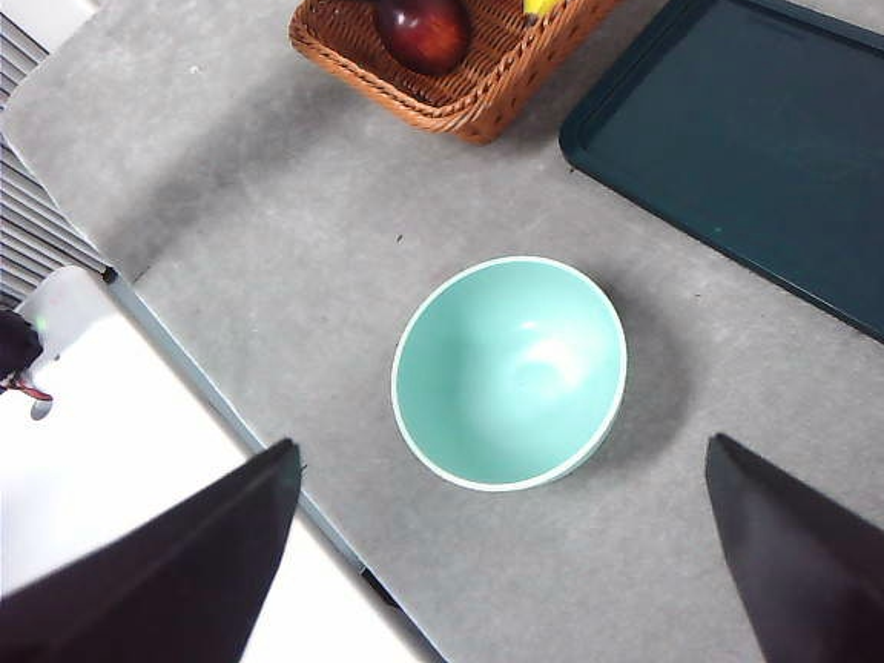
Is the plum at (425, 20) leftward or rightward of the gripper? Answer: left
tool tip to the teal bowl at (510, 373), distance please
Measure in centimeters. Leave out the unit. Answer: 27.3
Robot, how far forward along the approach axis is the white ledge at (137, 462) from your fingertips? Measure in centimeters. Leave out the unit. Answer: 28.0
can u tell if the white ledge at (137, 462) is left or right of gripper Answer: left
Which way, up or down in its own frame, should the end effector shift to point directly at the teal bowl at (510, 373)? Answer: down
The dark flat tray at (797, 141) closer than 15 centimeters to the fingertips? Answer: No.
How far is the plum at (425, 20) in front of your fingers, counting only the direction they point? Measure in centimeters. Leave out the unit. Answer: 39.5
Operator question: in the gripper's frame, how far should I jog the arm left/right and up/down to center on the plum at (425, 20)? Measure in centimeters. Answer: left: 5.2, then up: 7.4
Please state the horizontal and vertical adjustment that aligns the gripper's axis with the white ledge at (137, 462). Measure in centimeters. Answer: left: 24.0, then down: 19.6
